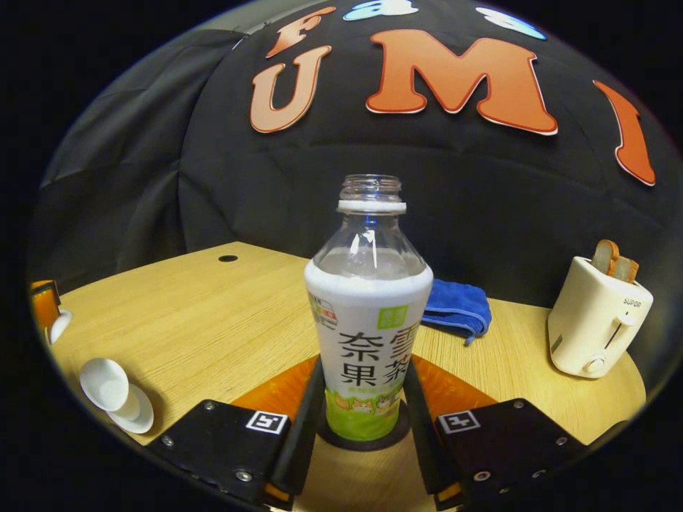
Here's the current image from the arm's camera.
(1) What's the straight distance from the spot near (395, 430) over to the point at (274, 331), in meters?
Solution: 0.173 meters
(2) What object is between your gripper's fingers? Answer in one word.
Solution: Bottle
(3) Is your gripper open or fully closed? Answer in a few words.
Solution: Partly open, not fully closed
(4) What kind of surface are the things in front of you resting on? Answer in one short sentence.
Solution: They are on a light wood-coloured table.
